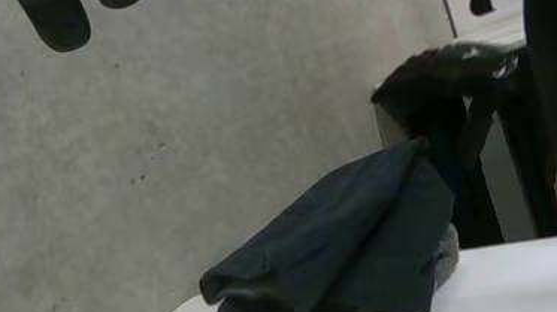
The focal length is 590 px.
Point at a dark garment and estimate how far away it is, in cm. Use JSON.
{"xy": [348, 253], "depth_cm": 54.9}
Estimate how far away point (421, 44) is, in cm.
226.8
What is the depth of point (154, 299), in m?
0.896
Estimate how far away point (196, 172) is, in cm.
103.1
